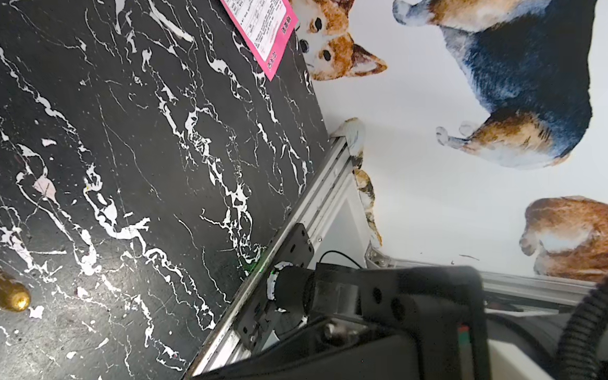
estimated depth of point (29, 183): 9.6 inches
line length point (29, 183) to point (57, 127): 2.0 inches
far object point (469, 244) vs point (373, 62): Point (469, 244)
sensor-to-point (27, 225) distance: 9.5 inches
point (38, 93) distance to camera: 9.9 inches
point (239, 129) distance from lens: 17.8 inches
